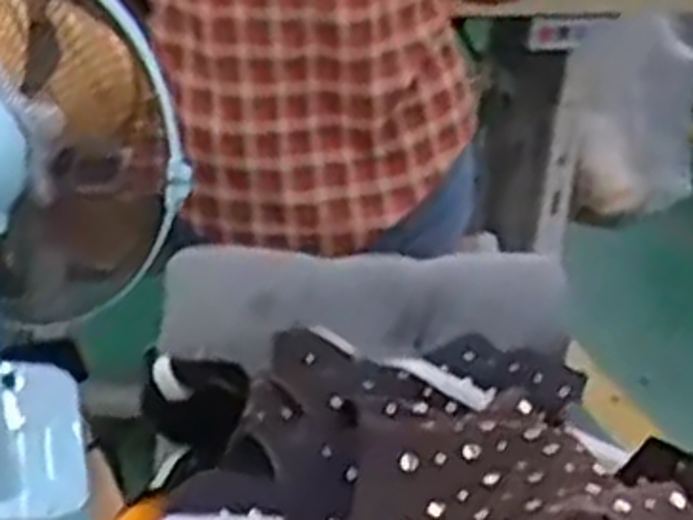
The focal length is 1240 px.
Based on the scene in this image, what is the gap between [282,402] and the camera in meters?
0.907

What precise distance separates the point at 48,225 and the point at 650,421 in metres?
1.456

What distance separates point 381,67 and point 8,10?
0.385 m

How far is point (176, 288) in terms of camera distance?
1.202m

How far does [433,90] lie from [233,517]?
0.643 m

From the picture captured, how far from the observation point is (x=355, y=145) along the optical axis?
4.181ft

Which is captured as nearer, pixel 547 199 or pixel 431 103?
pixel 431 103

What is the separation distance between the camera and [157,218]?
3.443 feet

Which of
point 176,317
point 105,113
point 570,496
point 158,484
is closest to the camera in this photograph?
point 570,496

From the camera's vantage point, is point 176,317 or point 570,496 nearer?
point 570,496

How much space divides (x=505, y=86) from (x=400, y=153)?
0.649 m

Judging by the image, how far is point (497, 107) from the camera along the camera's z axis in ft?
6.307

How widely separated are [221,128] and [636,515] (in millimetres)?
659

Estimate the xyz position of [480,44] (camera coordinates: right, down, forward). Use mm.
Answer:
(195, -313, 1824)

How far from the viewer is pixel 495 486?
809 mm

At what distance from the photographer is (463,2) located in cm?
143.6

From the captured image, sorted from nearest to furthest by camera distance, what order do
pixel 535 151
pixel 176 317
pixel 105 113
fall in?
pixel 105 113
pixel 176 317
pixel 535 151

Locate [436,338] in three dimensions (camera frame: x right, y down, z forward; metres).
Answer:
(0.089, 0.077, 1.221)

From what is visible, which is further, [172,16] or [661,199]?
[661,199]

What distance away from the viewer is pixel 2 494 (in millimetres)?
1035

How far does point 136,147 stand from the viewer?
1.015 metres

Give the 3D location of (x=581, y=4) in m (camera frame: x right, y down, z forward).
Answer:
(0.325, -0.353, 1.735)

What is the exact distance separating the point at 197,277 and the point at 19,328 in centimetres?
18.7
